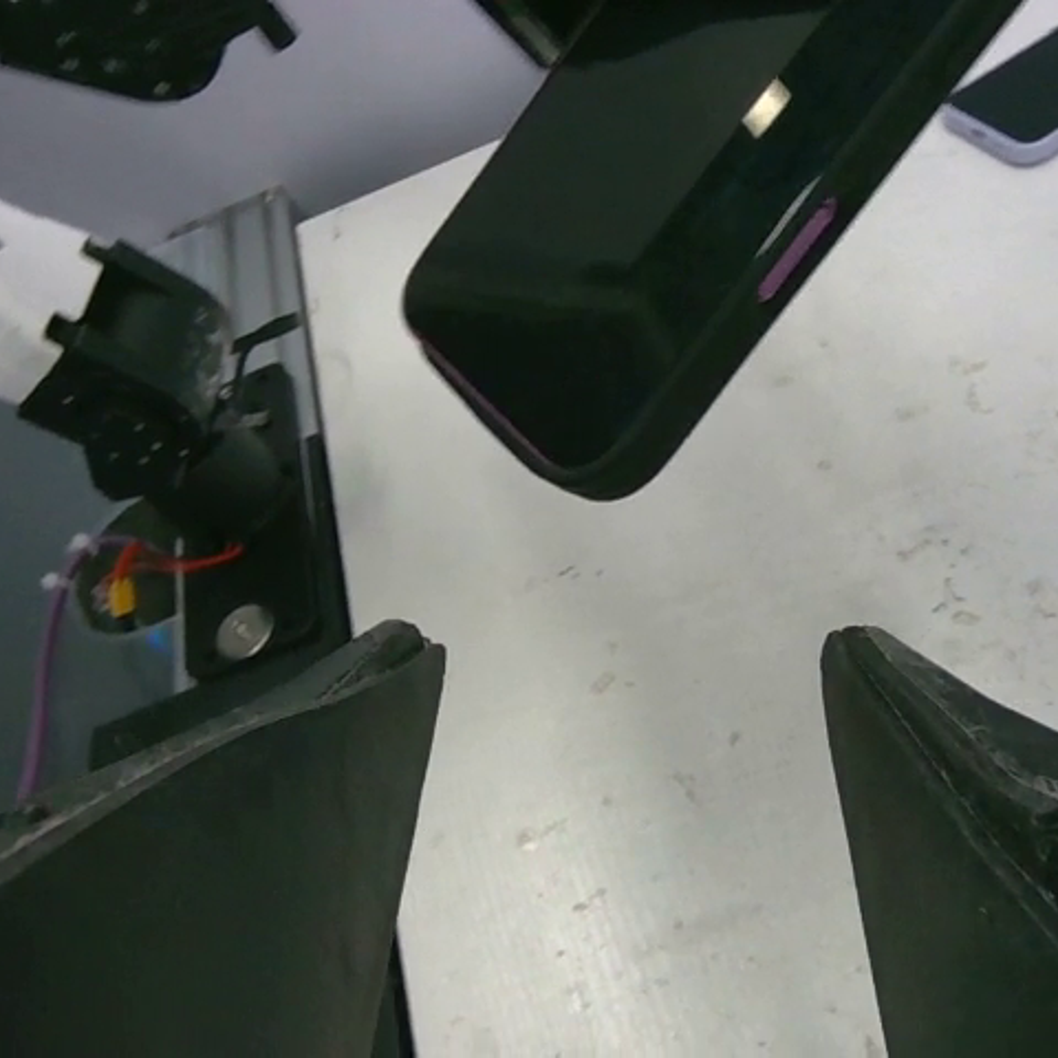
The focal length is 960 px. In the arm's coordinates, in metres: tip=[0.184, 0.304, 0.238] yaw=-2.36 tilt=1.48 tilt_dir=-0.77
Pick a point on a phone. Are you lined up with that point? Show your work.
Phone: pixel (719, 122)
Going straight down, the gripper lands at: (799, 949)
Gap right in the picture ≈ 0.025 m, ignoring height (the point only appears left of the landing spot because of the viewpoint)
Gap up in the picture ≈ 0.074 m
Picture right, in the arm's axes = (cos(yaw), sin(yaw)) = (cos(-2.36), sin(-2.36)) = (-0.710, -0.704)
Picture up, in the arm's axes = (-sin(yaw), cos(yaw)) = (0.704, -0.710)
Move = gap right * picture right + gap up * picture up = 0.025 * (-0.710, -0.704) + 0.074 * (0.704, -0.710) = (0.034, -0.070) m
Goal = tip + move = (0.184, 0.304) + (0.034, -0.070) = (0.218, 0.234) m
Distance to move = sqrt(0.034^2 + (-0.070)^2) = 0.078 m
Lined up (within 0.02 m)? 0.078 >= 0.02, so no
